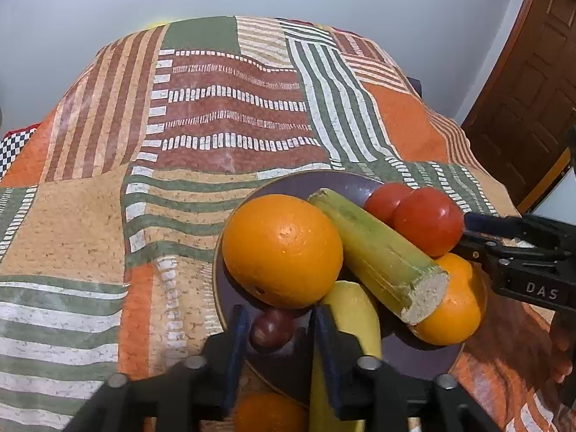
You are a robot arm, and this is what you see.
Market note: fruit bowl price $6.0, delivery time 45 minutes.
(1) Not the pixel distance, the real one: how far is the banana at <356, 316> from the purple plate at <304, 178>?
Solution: about 13 centimetres
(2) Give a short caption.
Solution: Robot grippers over a fruit plate
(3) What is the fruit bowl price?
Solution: The fruit bowl price is $6.0.
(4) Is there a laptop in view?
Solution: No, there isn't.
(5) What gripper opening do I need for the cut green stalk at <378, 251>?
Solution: about 3 centimetres
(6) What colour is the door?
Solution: The door is brown.
